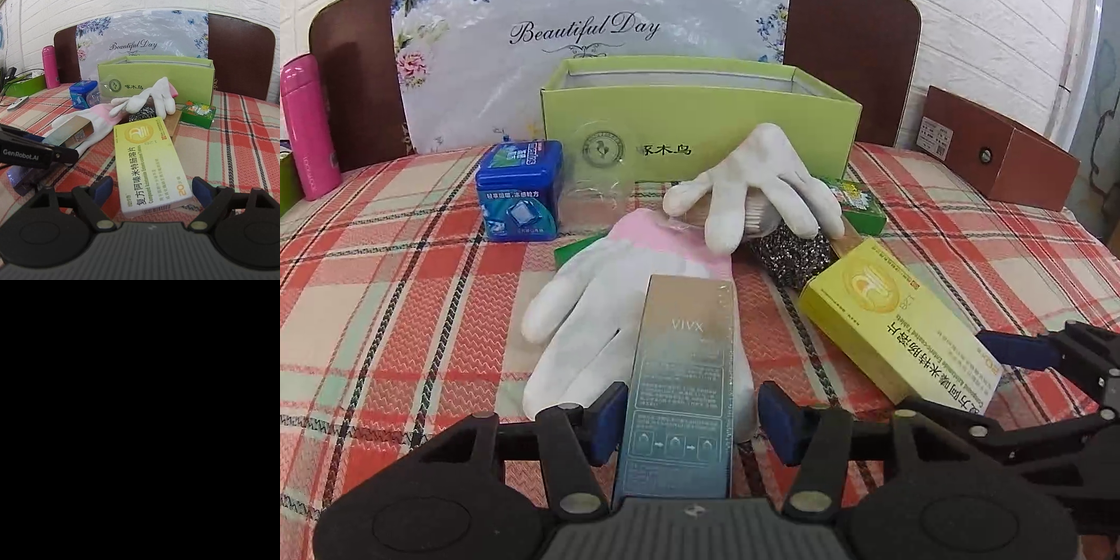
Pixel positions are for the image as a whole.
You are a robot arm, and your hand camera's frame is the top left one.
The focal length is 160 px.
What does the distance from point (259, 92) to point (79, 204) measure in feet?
1.724

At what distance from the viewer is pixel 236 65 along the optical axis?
0.366 metres

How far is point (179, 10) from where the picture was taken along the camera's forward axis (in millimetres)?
345

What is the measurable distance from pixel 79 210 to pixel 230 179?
0.560 feet

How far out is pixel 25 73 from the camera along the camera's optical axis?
0.751m

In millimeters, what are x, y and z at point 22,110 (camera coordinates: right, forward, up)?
(-380, 405, 92)

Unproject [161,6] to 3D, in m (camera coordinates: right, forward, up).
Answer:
(0.059, 0.368, 0.421)

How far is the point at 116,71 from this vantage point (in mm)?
351

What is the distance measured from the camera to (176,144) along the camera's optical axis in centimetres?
23.2

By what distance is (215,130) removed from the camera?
10.14 inches

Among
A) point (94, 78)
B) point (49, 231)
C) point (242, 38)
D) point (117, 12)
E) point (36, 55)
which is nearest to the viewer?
point (49, 231)

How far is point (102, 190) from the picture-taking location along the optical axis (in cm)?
11.1

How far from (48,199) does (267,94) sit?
0.556m

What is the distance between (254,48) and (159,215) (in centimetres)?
48.7

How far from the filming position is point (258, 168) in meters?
0.175

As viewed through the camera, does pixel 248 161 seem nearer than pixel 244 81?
Yes

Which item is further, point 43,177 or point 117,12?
point 117,12
